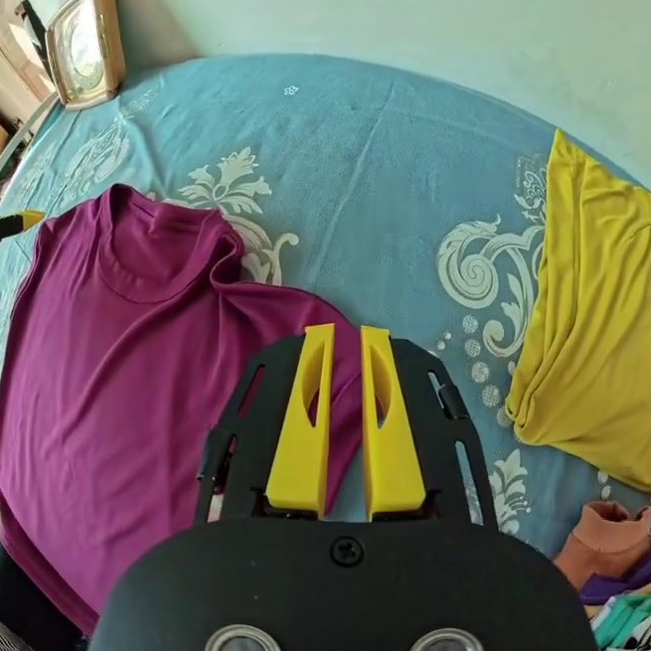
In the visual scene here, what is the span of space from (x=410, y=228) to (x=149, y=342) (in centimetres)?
28.1

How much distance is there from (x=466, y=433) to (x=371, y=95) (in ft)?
1.33

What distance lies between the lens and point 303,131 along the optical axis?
0.29 meters

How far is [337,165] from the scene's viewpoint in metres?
0.27

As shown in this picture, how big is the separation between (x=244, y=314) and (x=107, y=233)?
25.0 cm

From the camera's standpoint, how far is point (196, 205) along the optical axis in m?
0.28

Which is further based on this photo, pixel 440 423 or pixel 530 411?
pixel 530 411

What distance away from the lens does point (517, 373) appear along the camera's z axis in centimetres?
19.1

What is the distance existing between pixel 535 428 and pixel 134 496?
1.259 ft

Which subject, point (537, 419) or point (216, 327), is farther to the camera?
point (216, 327)

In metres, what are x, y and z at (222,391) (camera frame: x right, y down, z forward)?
(-0.091, 0.056, 0.230)

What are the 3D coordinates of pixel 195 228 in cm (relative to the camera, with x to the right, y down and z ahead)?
(-14.0, -10.4, 27.0)

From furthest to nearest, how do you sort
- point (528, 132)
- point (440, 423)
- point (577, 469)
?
1. point (528, 132)
2. point (577, 469)
3. point (440, 423)

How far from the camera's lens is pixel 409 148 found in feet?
0.88

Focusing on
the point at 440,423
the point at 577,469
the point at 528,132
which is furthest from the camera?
the point at 528,132

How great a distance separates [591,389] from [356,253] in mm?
245

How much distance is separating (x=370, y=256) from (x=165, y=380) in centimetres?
22.5

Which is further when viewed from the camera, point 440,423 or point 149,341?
point 149,341

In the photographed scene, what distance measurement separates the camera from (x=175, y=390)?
0.24 m

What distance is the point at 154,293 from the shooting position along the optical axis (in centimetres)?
26.3

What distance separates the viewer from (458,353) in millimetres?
214

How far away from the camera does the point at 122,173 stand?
1.075 ft

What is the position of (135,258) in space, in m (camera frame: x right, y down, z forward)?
(-0.221, -0.078, 0.277)
